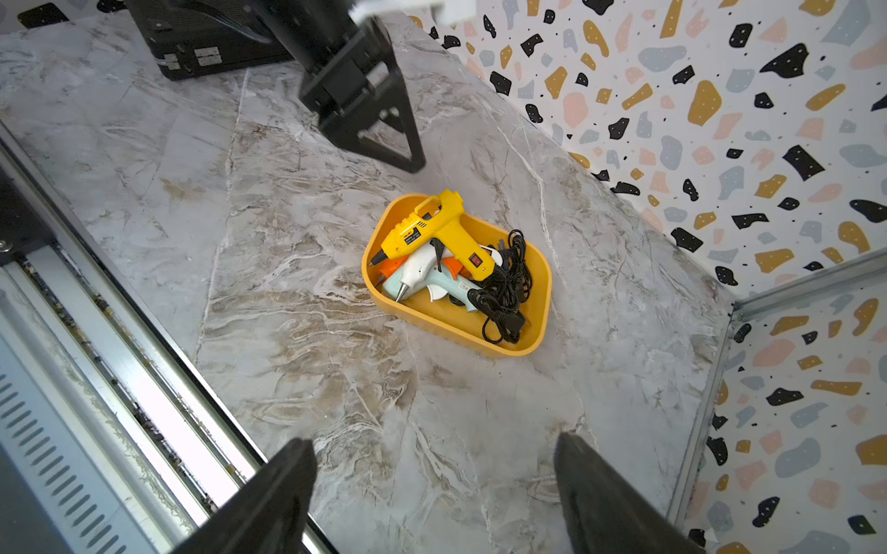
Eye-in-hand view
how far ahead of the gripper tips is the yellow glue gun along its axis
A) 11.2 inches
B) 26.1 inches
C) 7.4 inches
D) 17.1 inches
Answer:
A
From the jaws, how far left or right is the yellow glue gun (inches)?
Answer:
Left by 0.3 inches.
